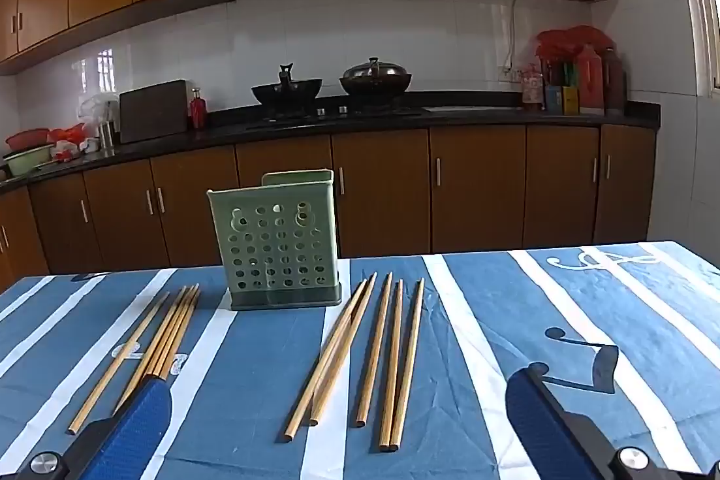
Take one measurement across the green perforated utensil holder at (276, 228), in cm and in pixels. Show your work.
True span ≈ 12.9 cm
Opposite edges: (219, 244), (335, 236)
Span in pixels = √((335 - 219)² + (244 - 236)²) = 116 px
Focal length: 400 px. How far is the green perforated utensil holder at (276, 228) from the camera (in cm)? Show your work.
Depth = focal length · true span / span in pixels = 400 · 12.9 / 116 = 44.5 cm
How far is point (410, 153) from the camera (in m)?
1.525
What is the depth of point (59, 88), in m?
1.931
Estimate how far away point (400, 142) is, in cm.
150.9
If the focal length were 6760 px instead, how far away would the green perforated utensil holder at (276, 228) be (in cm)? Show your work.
Depth = focal length · true span / span in pixels = 6760 · 12.9 / 116 = 751.8 cm
